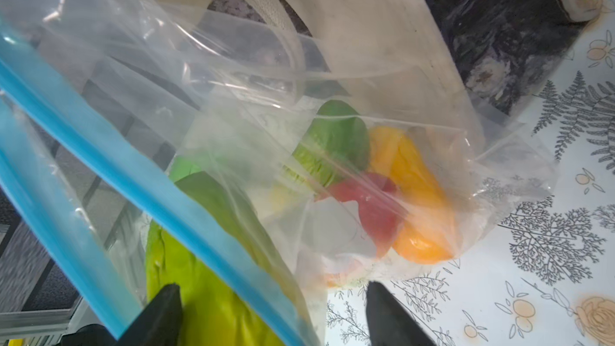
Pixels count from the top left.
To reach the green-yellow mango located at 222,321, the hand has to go left.
